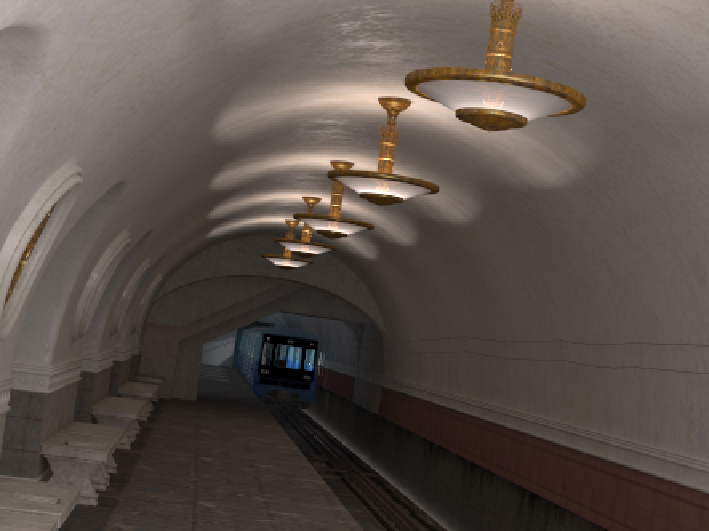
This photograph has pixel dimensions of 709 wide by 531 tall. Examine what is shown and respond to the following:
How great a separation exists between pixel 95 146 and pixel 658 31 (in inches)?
139

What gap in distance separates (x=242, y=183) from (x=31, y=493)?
983cm

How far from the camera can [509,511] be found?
61.9 ft

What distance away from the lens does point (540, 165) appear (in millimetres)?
13037

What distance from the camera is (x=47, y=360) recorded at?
42.5 feet

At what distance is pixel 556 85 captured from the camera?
744 centimetres

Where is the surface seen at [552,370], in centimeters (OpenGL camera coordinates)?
(238, -126, -1693)

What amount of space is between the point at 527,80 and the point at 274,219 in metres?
20.0

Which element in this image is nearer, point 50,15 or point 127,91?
point 50,15

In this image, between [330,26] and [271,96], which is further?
[271,96]

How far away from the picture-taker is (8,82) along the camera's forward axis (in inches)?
249

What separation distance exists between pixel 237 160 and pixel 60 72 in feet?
30.9

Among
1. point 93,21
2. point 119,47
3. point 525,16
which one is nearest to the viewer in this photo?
point 93,21

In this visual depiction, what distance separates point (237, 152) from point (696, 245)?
580 cm

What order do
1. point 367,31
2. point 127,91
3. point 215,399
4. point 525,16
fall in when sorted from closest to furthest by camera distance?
point 127,91 → point 525,16 → point 367,31 → point 215,399

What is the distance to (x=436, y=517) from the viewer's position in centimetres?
2414

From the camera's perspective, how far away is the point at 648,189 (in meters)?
11.2

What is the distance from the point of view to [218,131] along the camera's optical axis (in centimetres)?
1280

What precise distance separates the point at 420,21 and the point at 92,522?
17.2 ft

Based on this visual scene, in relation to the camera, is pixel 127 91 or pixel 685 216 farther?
pixel 685 216

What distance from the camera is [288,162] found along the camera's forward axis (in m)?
17.5

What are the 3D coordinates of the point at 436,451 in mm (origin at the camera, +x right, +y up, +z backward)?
(1451, -3311, -25069)

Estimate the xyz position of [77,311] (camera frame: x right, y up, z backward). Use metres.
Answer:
(-2.74, -0.46, -14.13)
